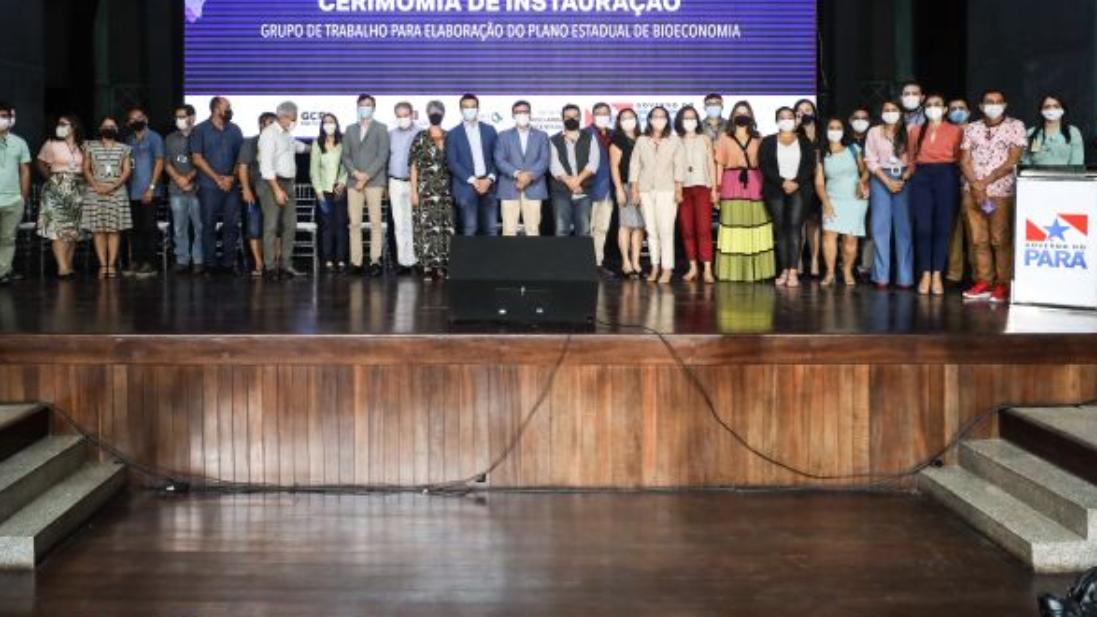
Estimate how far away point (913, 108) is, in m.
6.773
